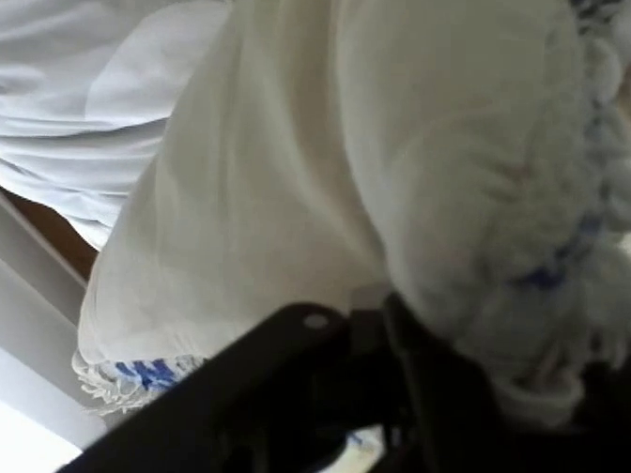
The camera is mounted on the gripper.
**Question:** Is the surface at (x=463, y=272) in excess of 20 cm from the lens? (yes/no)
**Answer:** no

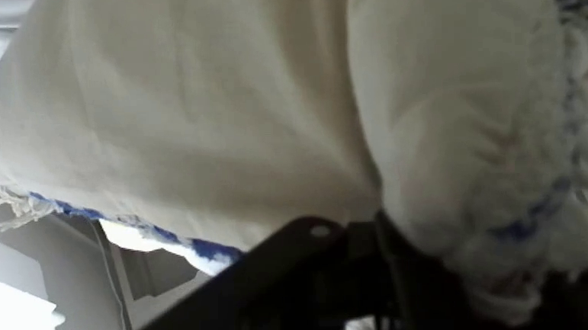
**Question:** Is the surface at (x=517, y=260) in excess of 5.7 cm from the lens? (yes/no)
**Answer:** yes

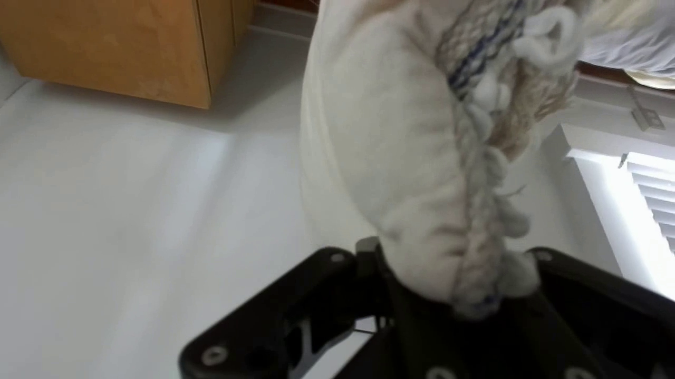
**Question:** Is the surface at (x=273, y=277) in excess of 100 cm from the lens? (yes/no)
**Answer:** no

